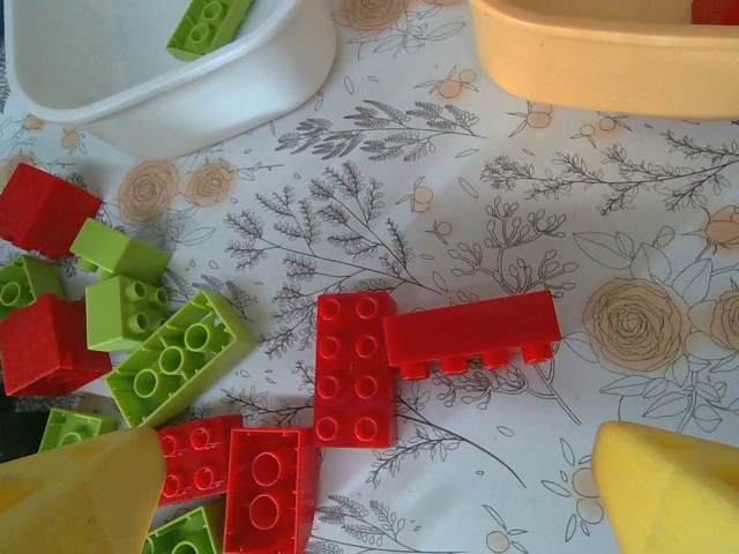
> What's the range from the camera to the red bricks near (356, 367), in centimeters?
approx. 18.5 cm
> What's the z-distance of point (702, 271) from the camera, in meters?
approx. 0.182 m
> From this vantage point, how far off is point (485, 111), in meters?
approx. 0.223 m
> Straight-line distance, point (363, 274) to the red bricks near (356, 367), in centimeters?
approx. 5.0 cm
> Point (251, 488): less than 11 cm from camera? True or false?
false
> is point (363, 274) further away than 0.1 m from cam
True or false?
true
